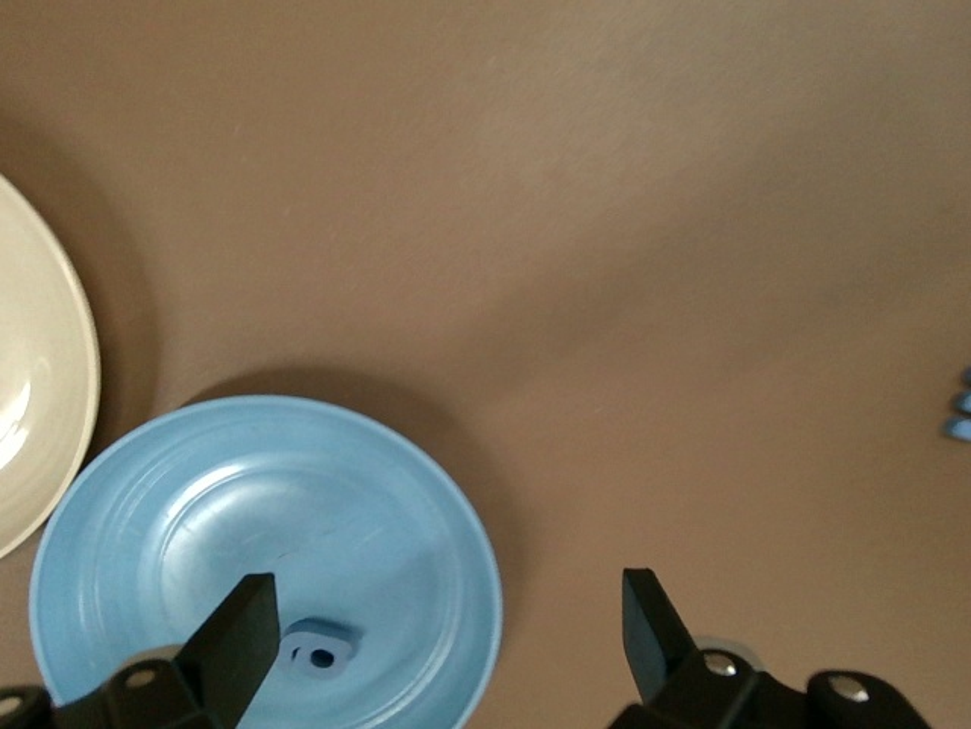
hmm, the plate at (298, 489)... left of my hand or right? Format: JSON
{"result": "left"}
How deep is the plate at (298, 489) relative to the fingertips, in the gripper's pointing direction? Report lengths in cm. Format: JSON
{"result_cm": 10.3}
